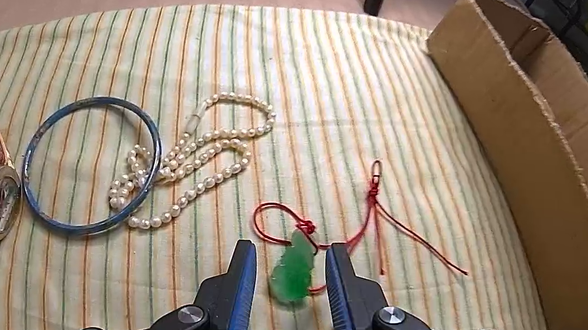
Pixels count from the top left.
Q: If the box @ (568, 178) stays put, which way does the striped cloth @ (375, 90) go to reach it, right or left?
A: Right
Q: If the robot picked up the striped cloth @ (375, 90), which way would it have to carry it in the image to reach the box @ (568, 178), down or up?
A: Down
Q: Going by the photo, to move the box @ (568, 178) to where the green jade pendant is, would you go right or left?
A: Left
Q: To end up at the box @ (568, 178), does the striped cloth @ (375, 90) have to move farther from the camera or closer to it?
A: Closer
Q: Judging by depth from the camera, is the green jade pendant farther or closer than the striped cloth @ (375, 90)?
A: Closer
